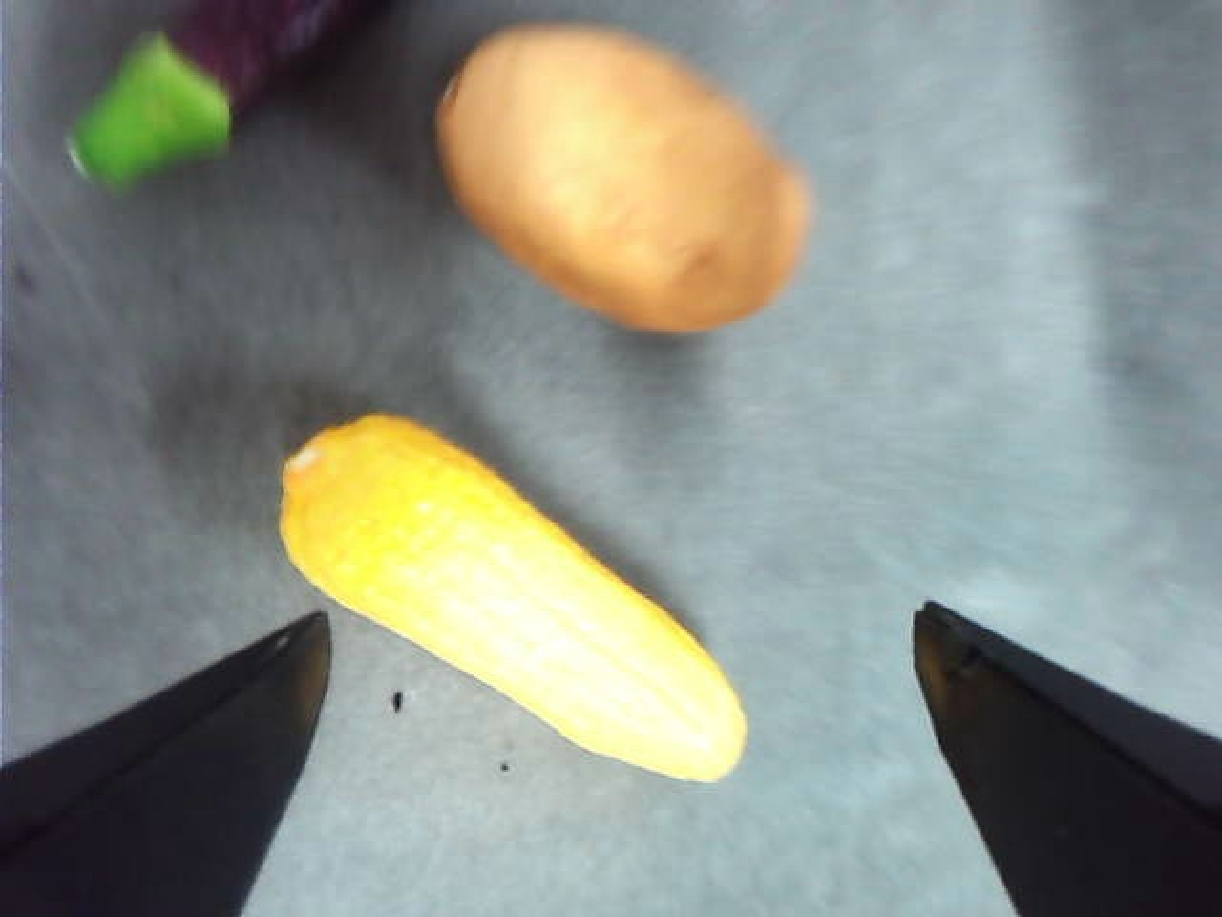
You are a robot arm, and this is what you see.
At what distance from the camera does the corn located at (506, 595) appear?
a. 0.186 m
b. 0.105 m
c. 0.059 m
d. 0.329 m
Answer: a. 0.186 m
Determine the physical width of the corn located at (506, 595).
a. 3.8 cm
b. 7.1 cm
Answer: a. 3.8 cm
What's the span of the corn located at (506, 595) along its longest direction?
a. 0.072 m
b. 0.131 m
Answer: b. 0.131 m
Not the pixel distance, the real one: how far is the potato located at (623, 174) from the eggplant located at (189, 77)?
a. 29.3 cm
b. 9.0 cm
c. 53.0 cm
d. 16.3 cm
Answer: b. 9.0 cm
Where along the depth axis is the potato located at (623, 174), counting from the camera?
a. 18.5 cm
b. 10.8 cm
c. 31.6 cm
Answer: a. 18.5 cm
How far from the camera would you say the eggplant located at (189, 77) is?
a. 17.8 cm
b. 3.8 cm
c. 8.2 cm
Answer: a. 17.8 cm
